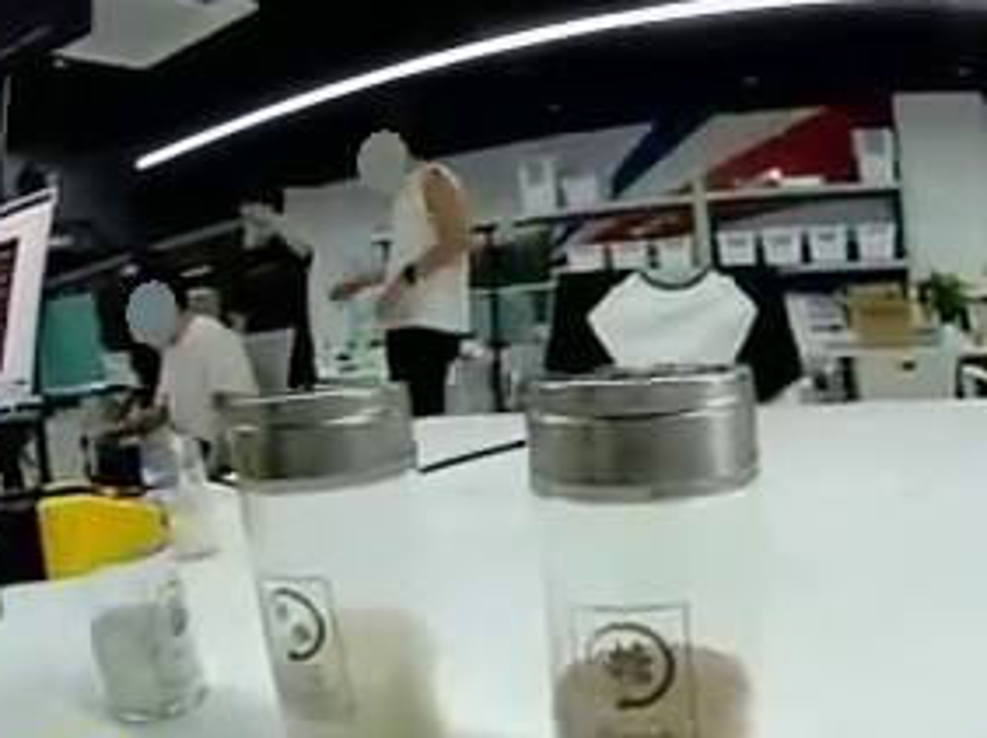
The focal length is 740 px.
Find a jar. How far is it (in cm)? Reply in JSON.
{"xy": [642, 456], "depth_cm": 14.6}
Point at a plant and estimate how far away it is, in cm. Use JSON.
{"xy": [943, 292], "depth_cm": 280.6}
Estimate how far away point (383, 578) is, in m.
0.20
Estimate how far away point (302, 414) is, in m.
0.18
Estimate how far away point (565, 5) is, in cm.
346.7
